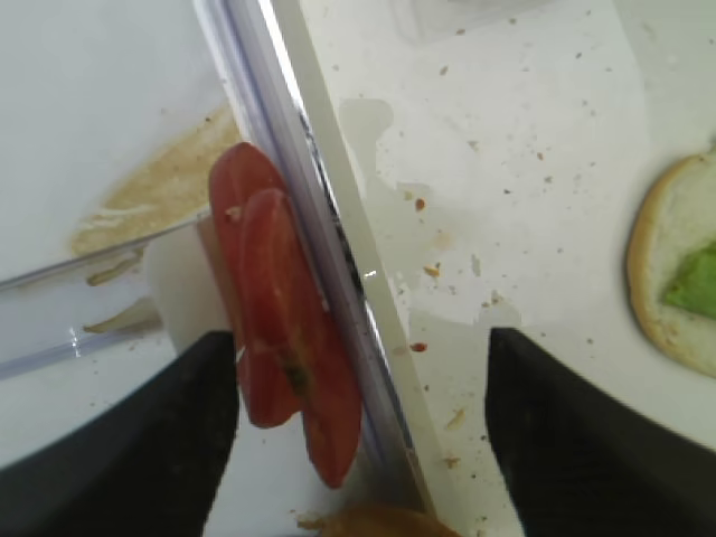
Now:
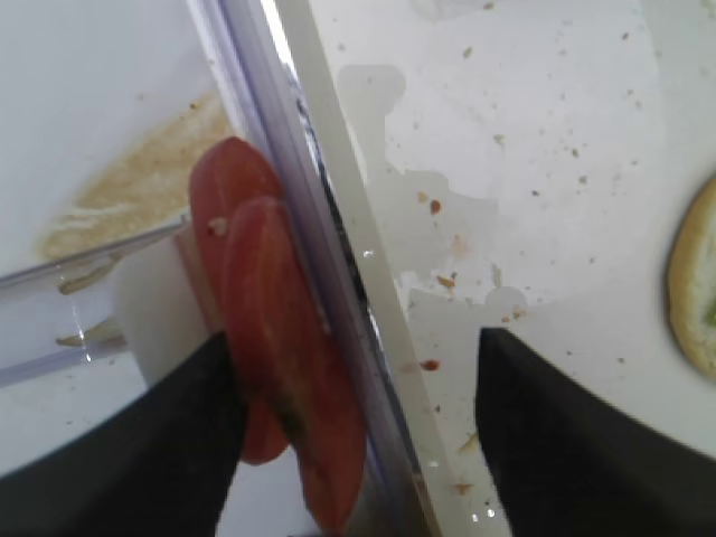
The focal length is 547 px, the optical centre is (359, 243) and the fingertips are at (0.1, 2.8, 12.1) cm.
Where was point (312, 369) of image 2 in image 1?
[314, 339]
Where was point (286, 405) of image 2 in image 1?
[293, 360]
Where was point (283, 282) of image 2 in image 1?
[289, 259]
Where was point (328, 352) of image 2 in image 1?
[327, 327]
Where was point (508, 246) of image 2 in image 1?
[485, 238]
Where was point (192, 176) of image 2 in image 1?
[211, 172]
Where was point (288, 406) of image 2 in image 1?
[294, 361]
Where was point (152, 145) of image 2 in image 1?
[172, 153]
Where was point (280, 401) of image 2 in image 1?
[287, 355]
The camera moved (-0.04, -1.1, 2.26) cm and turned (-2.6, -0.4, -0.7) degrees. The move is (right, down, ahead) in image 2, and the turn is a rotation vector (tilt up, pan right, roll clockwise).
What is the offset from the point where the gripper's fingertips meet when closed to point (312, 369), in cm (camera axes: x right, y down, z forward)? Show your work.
Match in image 1: (314, 339)
Lens distortion: small
Corrected for the turn = (314, 339) rotated by (2.6, 0.4, 0.7) degrees = (317, 313)
Parallax in y = 313 - 369 = -56 px
Pixels from centre = 313 - 243 = 70 px
Depth = (focal length * move down - pixels from centre * move ahead) / parallax = (547 * (-1.1) - 70 * 2.26) / (-56) = (-601.7 - 158.2) / (-56) = -759.9 / (-56) = 13.6 cm
Right of the camera = (x - centre x) * depth / focal length = (312 - 359) * 13.6 / 547 = -1.2 cm
Down from the camera = (y - centre y) * depth / focal length = (369 - 243) * 13.6 / 547 = 3.1 cm
From the fingertips = (right, down, depth) - fingertips = (-1.2, 3.1, 13.6) - (0.1, 2.8, 12.1) = (-1.3, 0.3, 1.5) cm
Would closing now pinch that exact spot? maybe
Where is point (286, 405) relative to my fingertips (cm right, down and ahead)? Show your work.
Match in image 1: (293, 360)
Lens distortion: small
Corrected for the turn = (293, 360) rotated by (2.6, 0.4, 0.7) degrees = (296, 333)
Parallax in y = 333 - 405 = -72 px
Pixels from centre = 333 - 243 = 90 px
Depth = (focal length * move down - pixels from centre * move ahead) / parallax = (547 * (-1.1) - 90 * 2.26) / (-72) = (-601.7 - 203.4) / (-72) = -805.1 / (-72) = 11.2 cm
Right of the camera = (x - centre x) * depth / focal length = (286 - 359) * 11.2 / 547 = -1.5 cm
Down from the camera = (y - centre y) * depth / focal length = (405 - 243) * 11.2 / 547 = 3.3 cm
From the fingertips = (right, down, depth) - fingertips = (-1.5, 3.3, 11.2) - (0.1, 2.8, 12.1) = (-1.6, 0.5, -0.9) cm
Would closing now pinch that exact spot? yes
